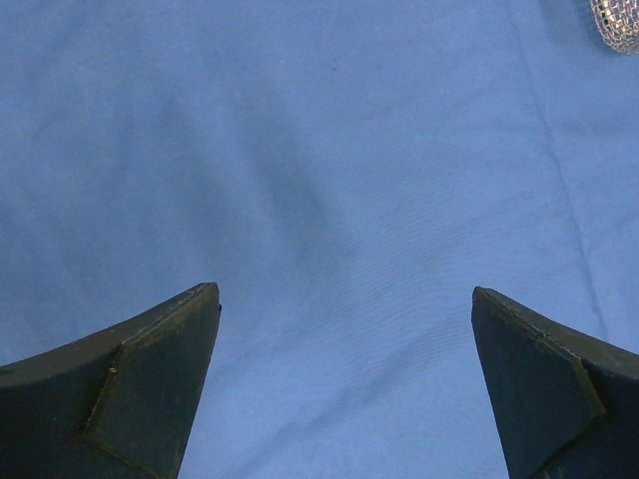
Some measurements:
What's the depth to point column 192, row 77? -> 23 cm
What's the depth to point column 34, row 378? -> 7 cm
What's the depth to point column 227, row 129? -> 24 cm
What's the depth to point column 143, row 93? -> 23 cm
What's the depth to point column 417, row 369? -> 28 cm
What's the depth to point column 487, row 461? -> 29 cm
